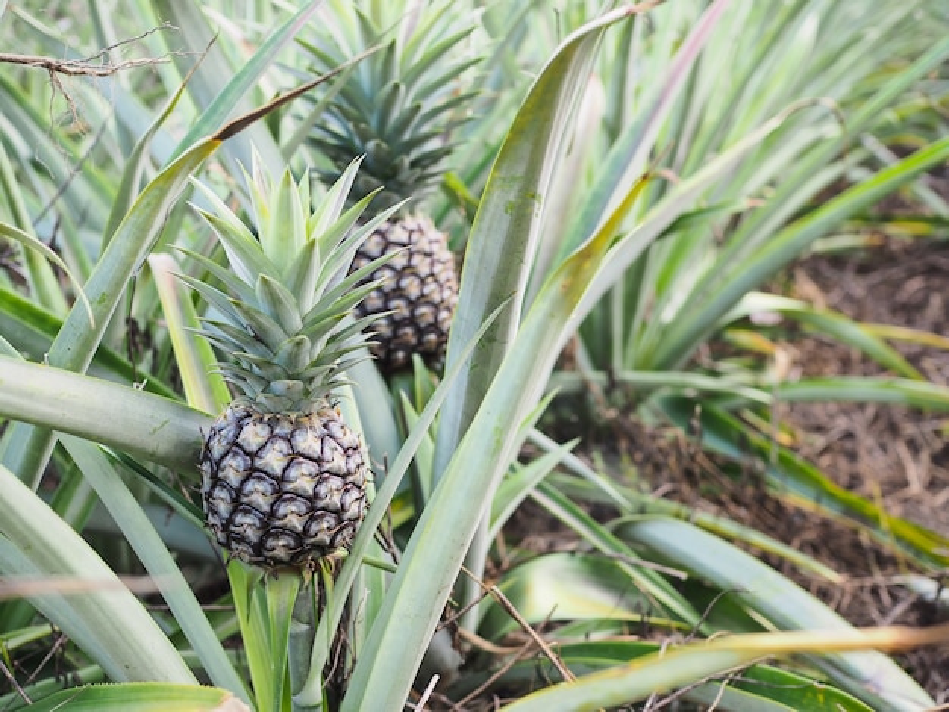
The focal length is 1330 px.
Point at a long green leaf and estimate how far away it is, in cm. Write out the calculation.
Location: (513, 226)
Endpoints: (435, 471), (604, 17)
Apparent size = √((604 − 435)² + (471 − 17)²) = 484 px
True size ≈ 31.6 cm
Depth = focal length × true size ÷ apparent size = 1330 × 31.6 ÷ 484 = 86.8 cm
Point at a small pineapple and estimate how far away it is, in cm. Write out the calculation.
Location: (285, 376)
Endpoints: (279, 567), (288, 173)
Apparent size = √((288 − 279)² + (567 − 173)²) = 394 px
True size ≈ 24.7 cm
Depth = focal length × true size ÷ apparent size = 1330 × 24.7 ÷ 394 = 83.4 cm
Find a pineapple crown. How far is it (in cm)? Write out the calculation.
Location: (288, 290)
Endpoints: (279, 411), (288, 171)
Apparent size = √((288 − 279)² + (411 − 171)²) = 240 px
True size ≈ 15.1 cm
Depth = focal length × true size ÷ apparent size = 1330 × 15.1 ÷ 240 = 83.7 cm
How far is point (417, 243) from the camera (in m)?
1.133
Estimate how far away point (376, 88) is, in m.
1.119
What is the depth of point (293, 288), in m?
0.827
